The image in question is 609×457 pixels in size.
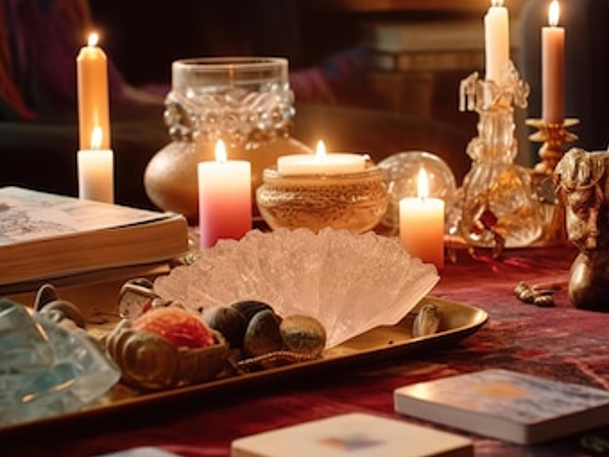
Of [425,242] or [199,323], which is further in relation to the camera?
[425,242]

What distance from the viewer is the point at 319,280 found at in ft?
2.98

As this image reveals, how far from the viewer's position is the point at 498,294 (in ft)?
3.47

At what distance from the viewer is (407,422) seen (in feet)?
2.33

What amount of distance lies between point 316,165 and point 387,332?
31 cm

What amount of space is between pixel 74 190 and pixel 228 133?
0.78 meters

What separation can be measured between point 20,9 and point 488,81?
4.69 ft

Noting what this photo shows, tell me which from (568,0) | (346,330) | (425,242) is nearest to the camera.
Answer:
(346,330)

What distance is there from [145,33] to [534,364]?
205cm

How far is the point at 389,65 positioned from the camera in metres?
3.30

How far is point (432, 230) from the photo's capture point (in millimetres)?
1171

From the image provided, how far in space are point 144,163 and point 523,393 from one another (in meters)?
1.52

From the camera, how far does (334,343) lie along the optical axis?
0.88 m

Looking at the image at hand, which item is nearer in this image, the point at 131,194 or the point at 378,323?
the point at 378,323

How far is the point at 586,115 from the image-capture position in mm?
2508

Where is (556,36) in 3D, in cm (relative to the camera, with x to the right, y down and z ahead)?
(23, -18, 130)

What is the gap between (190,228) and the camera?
1.41 metres

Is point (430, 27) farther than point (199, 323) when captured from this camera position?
Yes

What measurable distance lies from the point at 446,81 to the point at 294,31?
56cm

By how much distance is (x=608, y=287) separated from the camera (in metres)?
0.99

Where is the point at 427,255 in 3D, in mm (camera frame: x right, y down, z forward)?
(102, 22, 1174)

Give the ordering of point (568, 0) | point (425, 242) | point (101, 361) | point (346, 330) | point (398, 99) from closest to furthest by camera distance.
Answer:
1. point (101, 361)
2. point (346, 330)
3. point (425, 242)
4. point (568, 0)
5. point (398, 99)

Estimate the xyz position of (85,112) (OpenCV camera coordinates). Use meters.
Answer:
(-0.21, -0.11, 1.35)
